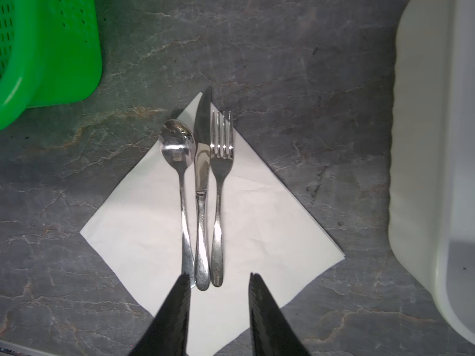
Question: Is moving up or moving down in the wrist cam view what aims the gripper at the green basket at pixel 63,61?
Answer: Up

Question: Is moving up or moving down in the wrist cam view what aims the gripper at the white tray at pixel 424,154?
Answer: Up

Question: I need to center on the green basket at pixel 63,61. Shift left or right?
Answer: Left

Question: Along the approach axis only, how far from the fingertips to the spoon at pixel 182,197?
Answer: Approx. 10.9 cm

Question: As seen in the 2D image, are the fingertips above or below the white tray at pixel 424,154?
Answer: Below

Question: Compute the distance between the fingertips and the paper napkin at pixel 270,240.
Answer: Approx. 11.5 cm

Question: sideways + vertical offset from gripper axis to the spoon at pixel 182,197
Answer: 3.5 cm to the left and 2.5 cm down

